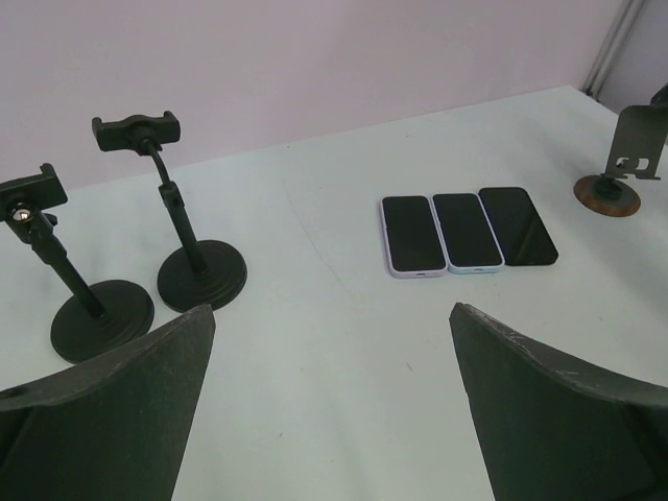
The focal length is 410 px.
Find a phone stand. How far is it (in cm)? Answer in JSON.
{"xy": [205, 271], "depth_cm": 51.3}
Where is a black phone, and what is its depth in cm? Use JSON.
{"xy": [527, 245], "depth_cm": 55.5}
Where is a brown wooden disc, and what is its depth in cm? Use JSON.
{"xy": [622, 208], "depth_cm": 60.3}
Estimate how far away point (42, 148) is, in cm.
58.3
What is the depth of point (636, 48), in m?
0.807
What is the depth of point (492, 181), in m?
0.656
